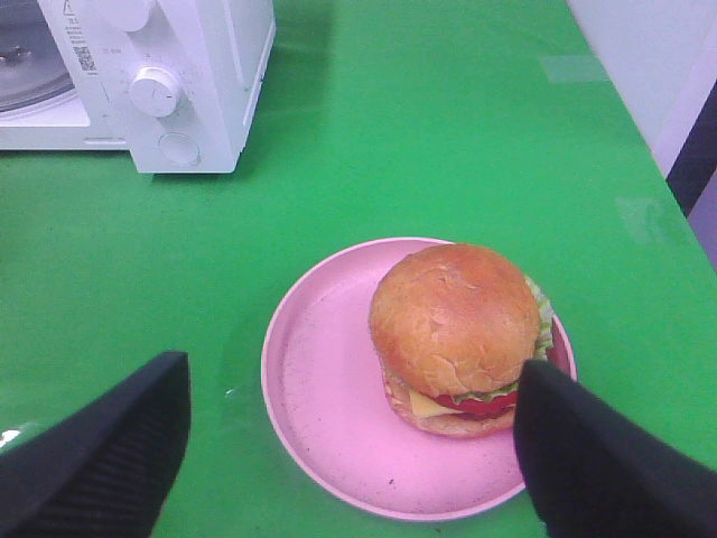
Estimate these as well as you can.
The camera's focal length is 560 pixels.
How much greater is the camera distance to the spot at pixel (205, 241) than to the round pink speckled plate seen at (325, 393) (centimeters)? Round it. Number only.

11

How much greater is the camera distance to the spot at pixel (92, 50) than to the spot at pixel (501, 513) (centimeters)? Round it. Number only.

11

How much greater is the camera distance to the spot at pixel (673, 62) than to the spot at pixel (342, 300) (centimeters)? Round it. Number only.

10

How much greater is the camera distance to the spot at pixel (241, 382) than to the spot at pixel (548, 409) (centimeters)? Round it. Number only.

29

